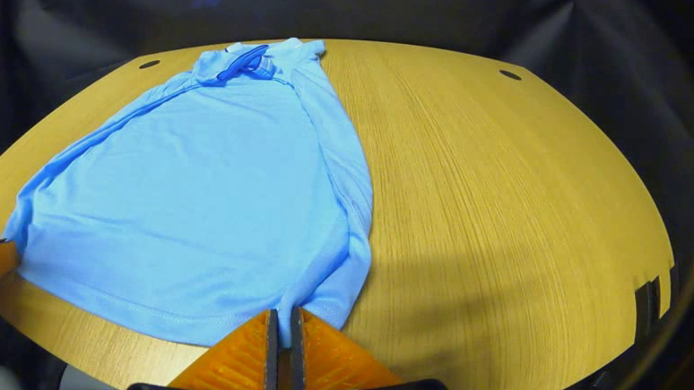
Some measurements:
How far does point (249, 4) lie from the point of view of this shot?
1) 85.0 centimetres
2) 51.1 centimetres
2) 51.1 centimetres

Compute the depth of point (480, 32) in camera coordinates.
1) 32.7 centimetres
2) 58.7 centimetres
2) 58.7 centimetres

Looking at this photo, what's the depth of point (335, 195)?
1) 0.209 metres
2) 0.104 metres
1) 0.209 metres

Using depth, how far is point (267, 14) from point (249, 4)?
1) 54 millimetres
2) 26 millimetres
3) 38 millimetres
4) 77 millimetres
1) 54 millimetres

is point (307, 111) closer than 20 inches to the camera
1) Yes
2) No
1) Yes

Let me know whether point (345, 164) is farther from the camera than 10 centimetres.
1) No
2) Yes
2) Yes

